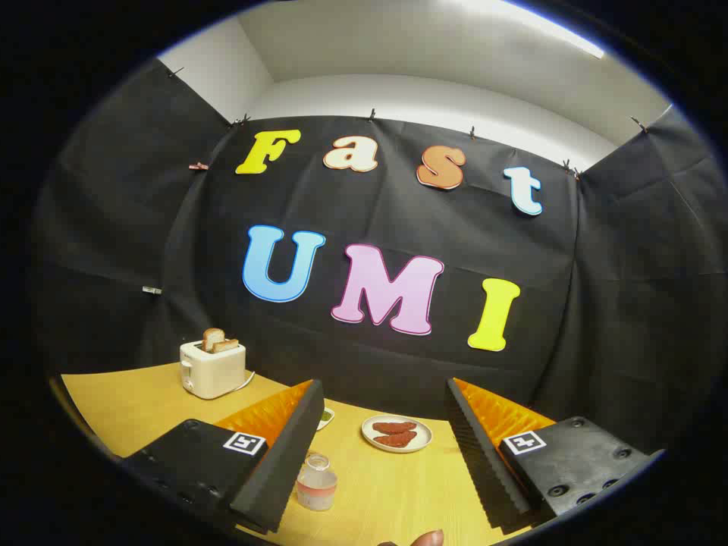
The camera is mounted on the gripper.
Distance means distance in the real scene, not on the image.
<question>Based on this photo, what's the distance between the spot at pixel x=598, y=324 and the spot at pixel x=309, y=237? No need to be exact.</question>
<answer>112 centimetres</answer>
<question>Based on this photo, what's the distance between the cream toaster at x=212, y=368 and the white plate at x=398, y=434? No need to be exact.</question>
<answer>54 centimetres</answer>
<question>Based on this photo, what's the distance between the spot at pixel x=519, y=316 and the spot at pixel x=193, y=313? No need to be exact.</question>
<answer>133 centimetres</answer>
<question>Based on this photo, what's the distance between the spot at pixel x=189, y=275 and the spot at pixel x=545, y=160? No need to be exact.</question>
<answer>179 centimetres</answer>
